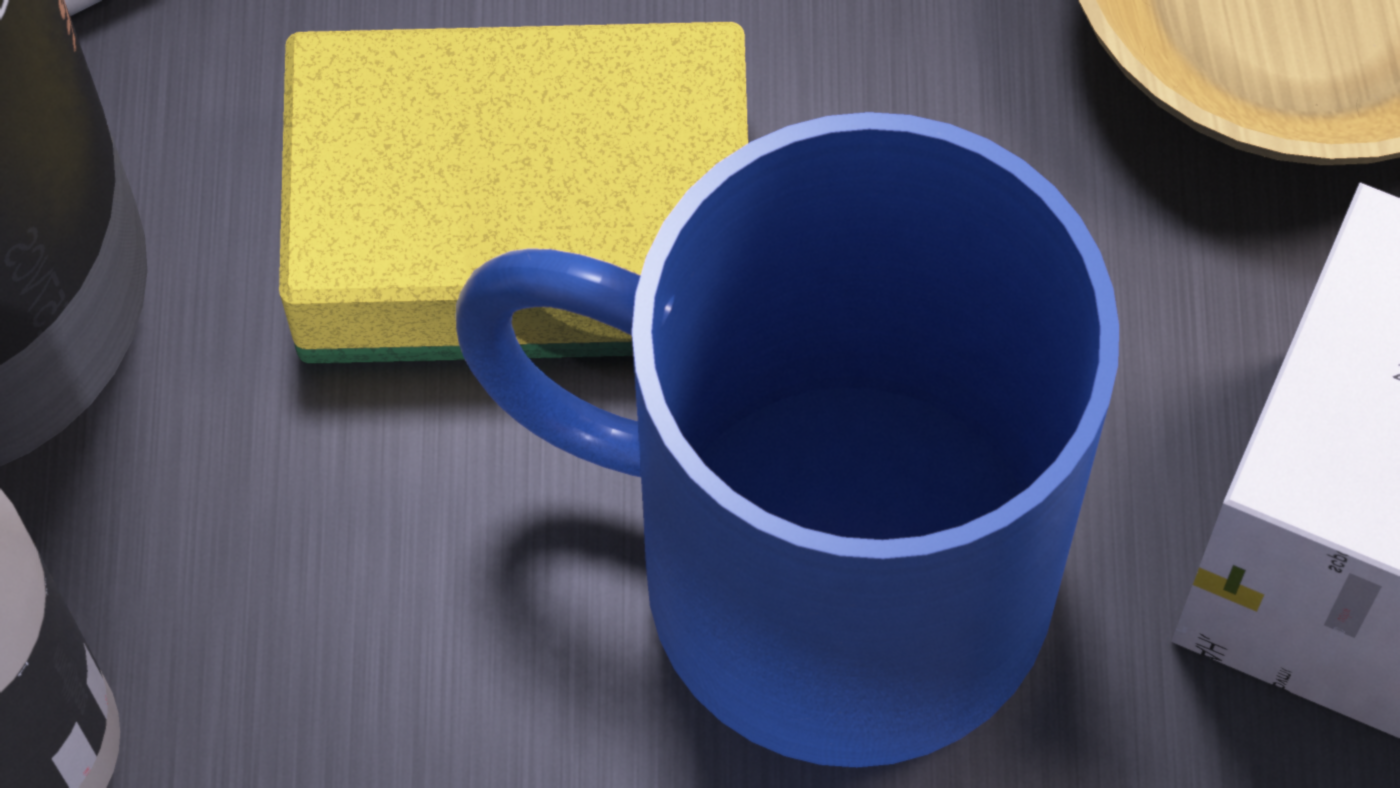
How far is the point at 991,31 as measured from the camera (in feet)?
2.31

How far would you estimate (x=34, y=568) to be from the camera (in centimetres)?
56.9

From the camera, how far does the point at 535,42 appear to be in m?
0.67

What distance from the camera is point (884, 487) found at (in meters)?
0.66

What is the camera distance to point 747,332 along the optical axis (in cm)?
63.1

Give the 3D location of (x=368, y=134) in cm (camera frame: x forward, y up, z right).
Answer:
(66.2, 5.0, -6.3)

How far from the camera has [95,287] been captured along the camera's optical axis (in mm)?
648

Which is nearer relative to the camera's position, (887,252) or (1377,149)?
(887,252)

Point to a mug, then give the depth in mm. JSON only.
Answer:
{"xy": [844, 409], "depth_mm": 669}

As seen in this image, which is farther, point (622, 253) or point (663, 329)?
point (622, 253)

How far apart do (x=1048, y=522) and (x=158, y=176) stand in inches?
8.73

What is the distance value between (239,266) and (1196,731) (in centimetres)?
20.8

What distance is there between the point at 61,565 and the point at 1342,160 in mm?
257

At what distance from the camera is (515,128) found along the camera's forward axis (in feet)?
2.17

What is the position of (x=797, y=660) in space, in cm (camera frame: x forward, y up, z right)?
(59.3, -4.6, 1.7)

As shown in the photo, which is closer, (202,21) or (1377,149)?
(1377,149)

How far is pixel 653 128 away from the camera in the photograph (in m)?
0.66
